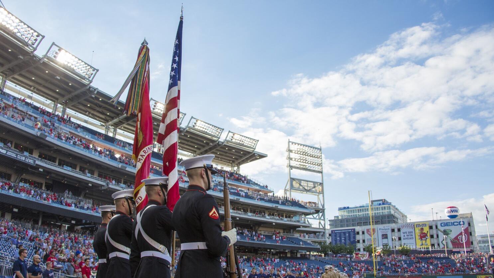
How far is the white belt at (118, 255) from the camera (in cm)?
558.2
